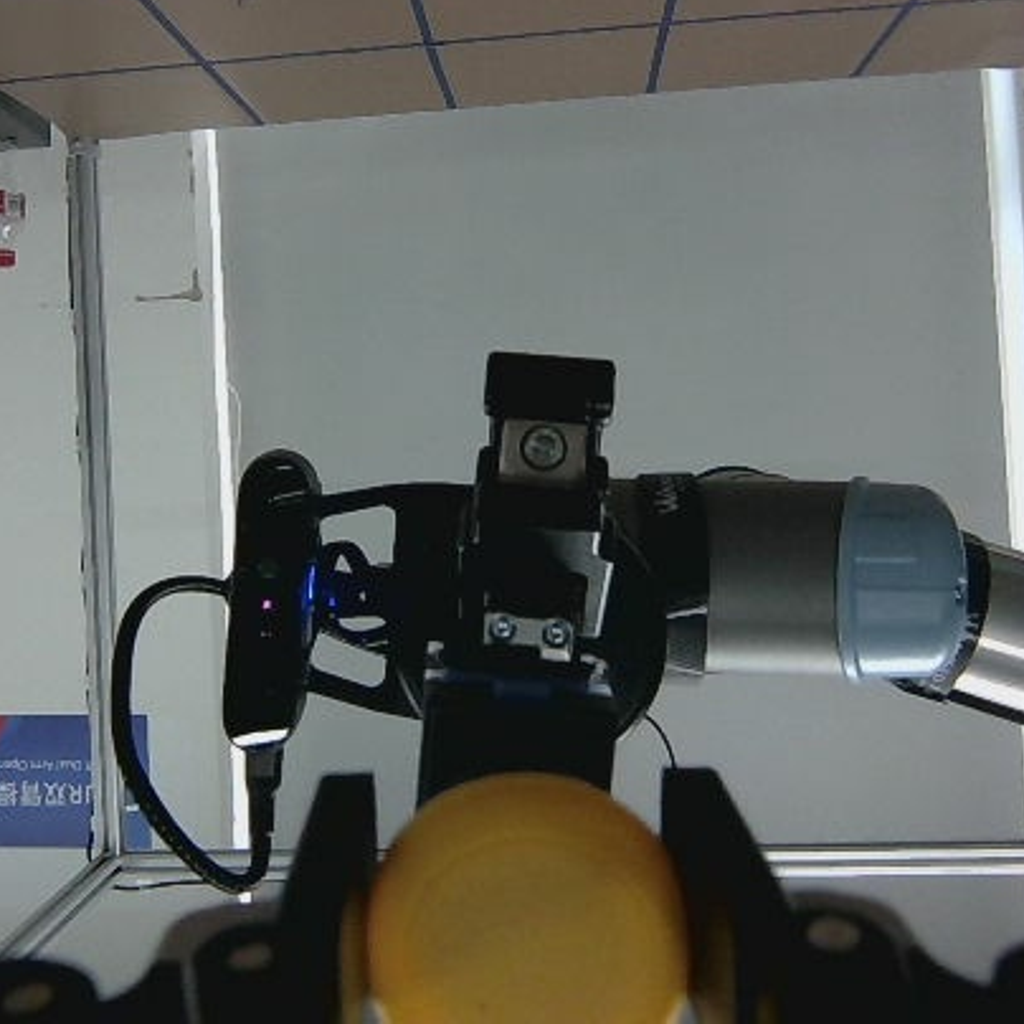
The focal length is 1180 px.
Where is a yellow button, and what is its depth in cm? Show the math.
Position in the image: (528, 903)
Opposite edges: (371, 898), (680, 898)
Size in the image = 680 - 371 = 309 px
Real size ≈ 3.6 cm
Distance = focal length * real size / size in the image = 1180 * 3.6 / 309 = 13.7 cm
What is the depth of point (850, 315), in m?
2.394
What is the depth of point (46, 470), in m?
2.588
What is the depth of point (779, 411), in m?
2.414
